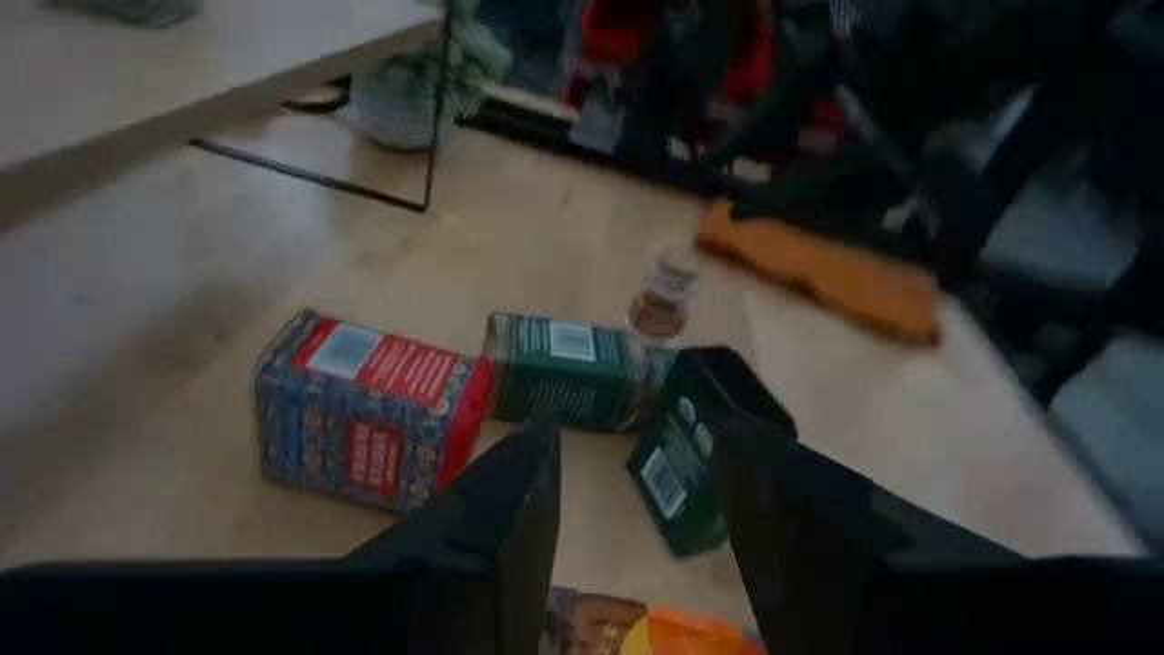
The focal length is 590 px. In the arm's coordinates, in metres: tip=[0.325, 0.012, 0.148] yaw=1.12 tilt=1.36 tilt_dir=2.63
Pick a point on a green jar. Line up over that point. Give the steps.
Green jar: pixel (568, 370)
Spot straight below the gripper: below the image
Offset right in the image ≈ 0.009 m
Offset up in the image ≈ 0.156 m
Image right, in the arm's axes = (cos(yaw), sin(yaw)) = (cos(1.12), sin(1.12)) = (0.436, 0.900)
Image up, in the arm's axes = (-sin(yaw), cos(yaw)) = (-0.900, 0.436)
Move = offset right * image right + offset up * image up = 0.009 * (0.436, 0.900) + 0.156 * (-0.900, 0.436) = (-0.136, 0.076) m
Target = tip + move = (0.325, 0.012) + (-0.136, 0.076) = (0.189, 0.088) m
Length of the move = sqrt((-0.136)^2 + 0.076^2) = 0.156 m
Lined up before the move (within 0.02 m)? 0.156 >= 0.02, so no
